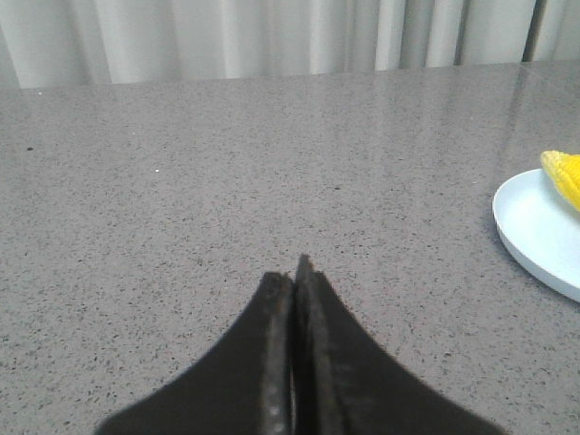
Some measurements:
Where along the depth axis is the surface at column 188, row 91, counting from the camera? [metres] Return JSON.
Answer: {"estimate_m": 0.682}
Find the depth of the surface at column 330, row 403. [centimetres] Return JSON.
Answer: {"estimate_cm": 7.1}
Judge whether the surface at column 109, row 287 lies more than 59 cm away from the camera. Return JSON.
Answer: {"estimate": false}
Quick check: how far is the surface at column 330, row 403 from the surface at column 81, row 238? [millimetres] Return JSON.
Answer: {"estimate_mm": 373}
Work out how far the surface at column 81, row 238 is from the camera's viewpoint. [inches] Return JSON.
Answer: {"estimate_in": 15.7}
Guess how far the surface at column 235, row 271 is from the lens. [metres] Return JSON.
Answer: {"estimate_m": 0.360}
